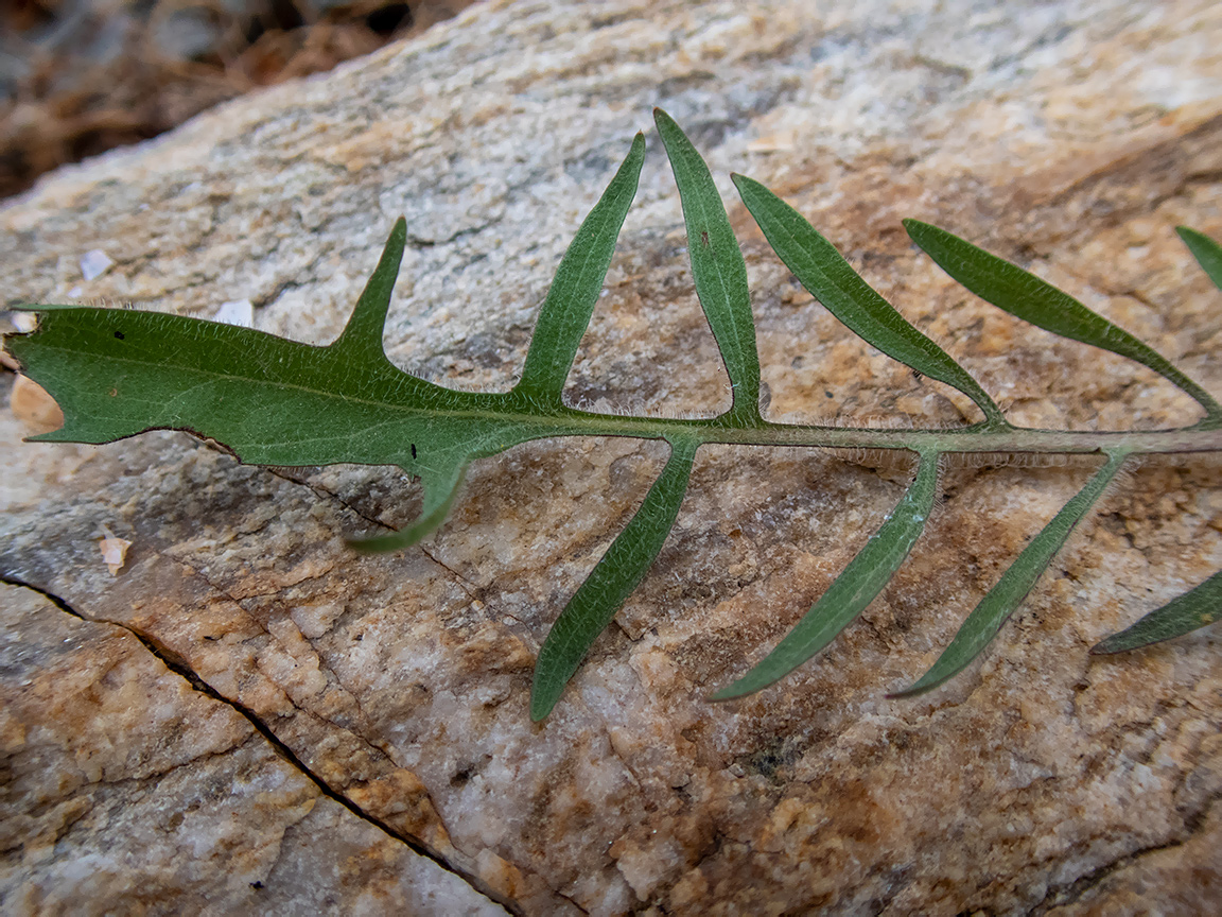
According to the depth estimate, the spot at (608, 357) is 0.081 m from the camera.
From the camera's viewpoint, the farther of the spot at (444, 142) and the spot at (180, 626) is the spot at (444, 142).
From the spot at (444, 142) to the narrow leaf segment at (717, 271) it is 0.039 m.
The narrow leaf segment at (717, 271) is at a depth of 0.071 m.
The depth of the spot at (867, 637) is 0.067 m.
